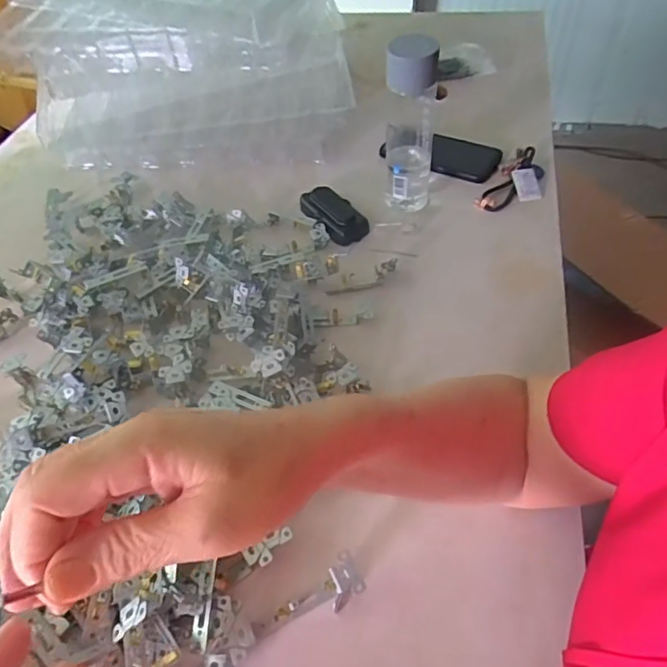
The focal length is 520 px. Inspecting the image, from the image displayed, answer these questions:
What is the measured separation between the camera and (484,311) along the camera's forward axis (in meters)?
0.583

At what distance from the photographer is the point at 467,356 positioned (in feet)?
1.837

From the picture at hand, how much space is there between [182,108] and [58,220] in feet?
0.767

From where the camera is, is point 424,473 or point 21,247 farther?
point 21,247

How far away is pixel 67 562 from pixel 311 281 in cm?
44.9

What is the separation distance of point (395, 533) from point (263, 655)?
13.6 cm

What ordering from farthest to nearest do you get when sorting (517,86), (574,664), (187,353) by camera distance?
(517,86)
(187,353)
(574,664)

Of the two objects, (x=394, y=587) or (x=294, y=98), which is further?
(x=294, y=98)

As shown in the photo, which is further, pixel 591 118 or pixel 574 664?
pixel 591 118

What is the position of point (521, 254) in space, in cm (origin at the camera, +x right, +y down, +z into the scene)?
(23.0, -9.7, 63.1)

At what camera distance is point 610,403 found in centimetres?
30.6

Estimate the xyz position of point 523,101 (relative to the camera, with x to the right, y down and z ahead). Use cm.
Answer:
(35.9, -43.8, 97.7)

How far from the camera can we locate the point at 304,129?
29.81 inches

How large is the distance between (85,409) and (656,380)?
0.481 metres

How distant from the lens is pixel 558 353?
0.548 m

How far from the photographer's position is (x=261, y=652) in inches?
14.97

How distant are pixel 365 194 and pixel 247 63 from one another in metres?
0.227

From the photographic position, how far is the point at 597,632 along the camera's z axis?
26.6cm

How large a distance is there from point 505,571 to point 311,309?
320 mm

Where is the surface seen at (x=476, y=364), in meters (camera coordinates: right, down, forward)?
(0.154, 0.033, 0.559)

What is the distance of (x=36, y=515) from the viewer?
0.196m

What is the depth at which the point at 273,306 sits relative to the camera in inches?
22.55

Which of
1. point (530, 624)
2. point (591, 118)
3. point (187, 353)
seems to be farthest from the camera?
point (591, 118)
